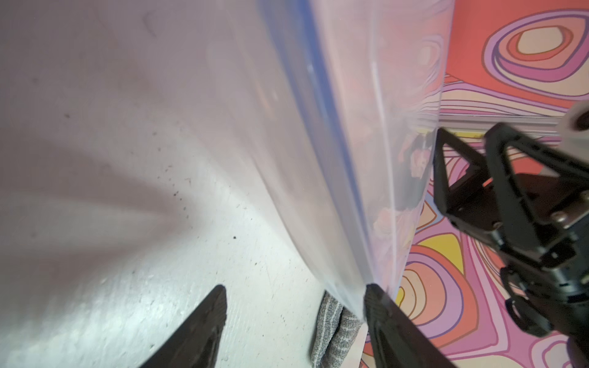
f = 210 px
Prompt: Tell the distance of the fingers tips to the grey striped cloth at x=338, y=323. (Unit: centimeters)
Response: From the end effector fingertips to the grey striped cloth at x=338, y=323 it is 23.0 cm.

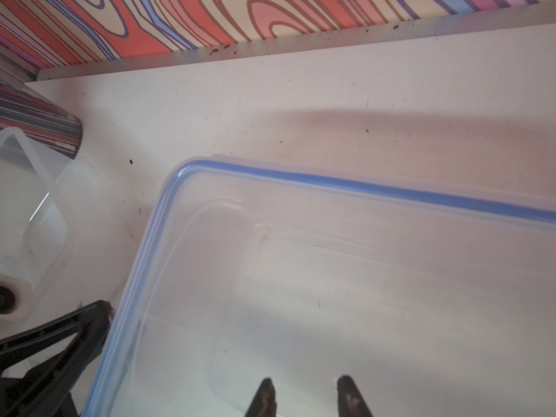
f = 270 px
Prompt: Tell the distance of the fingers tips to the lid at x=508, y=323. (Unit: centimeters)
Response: From the end effector fingertips to the lid at x=508, y=323 it is 13.0 cm.

